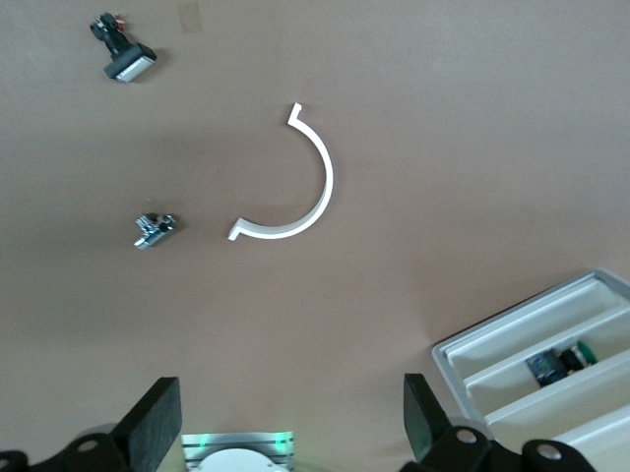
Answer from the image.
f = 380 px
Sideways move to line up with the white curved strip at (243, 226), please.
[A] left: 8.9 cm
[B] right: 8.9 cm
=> [A] left: 8.9 cm
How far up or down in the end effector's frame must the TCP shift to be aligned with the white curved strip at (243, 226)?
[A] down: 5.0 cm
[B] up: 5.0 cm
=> [B] up: 5.0 cm
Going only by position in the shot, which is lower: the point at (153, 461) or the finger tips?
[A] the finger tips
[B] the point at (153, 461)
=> [B] the point at (153, 461)
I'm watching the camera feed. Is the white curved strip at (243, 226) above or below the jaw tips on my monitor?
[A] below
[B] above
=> [B] above
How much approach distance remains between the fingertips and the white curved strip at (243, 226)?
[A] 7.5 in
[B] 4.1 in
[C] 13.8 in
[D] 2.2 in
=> [C] 13.8 in
